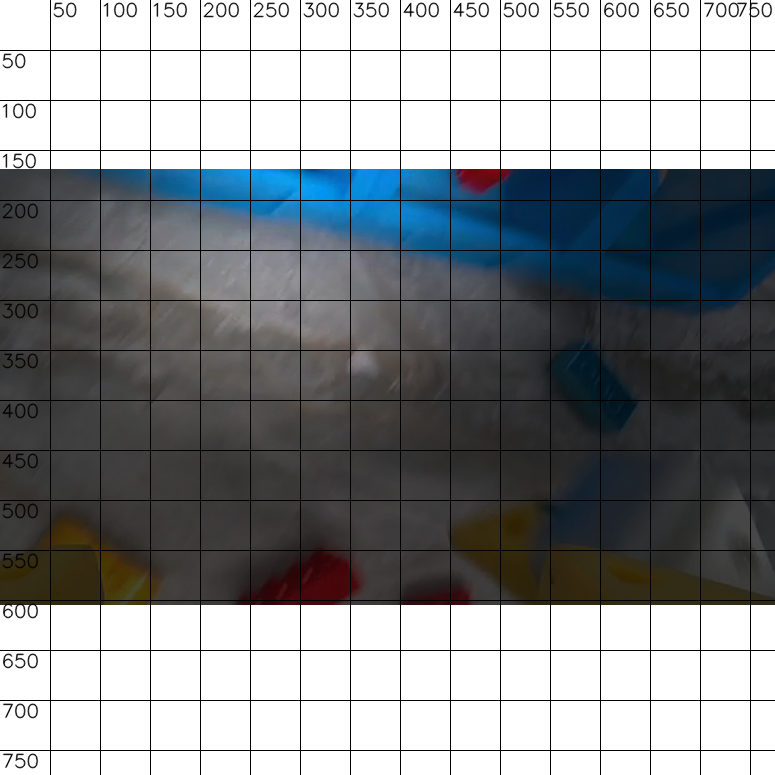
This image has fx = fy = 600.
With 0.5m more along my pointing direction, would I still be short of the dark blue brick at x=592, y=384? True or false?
False
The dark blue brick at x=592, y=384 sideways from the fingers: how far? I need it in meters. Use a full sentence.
The off-center distance of the dark blue brick at x=592, y=384 from the gripper centerline is 0.193m to the right.
